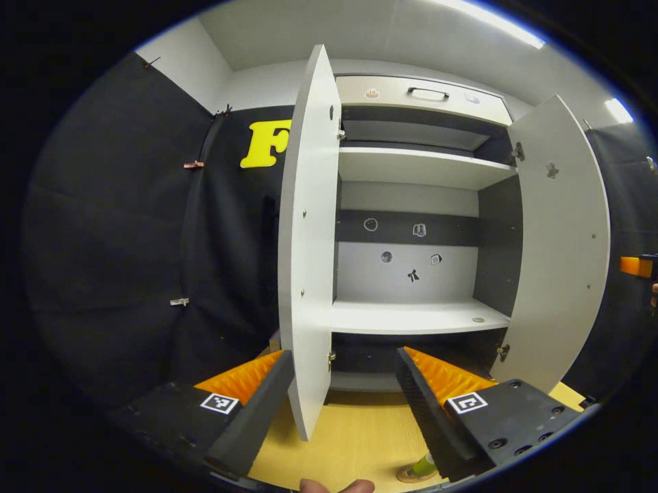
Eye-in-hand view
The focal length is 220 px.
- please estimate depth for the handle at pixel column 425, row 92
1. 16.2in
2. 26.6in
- 1.
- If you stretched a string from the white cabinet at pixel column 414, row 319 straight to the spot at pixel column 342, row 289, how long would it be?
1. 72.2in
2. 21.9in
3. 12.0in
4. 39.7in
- 3.
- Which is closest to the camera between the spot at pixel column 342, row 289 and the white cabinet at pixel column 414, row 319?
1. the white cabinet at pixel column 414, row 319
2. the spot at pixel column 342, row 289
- 1.
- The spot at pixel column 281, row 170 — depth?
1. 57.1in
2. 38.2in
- 2.
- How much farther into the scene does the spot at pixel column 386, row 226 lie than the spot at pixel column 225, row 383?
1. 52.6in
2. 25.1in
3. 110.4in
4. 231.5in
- 2.
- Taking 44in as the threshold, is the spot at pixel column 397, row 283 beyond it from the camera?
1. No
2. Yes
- 1.
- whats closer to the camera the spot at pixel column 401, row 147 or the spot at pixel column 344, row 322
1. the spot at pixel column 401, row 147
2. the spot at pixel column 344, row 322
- 2.
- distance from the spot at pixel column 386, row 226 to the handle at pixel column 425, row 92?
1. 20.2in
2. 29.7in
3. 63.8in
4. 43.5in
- 1.
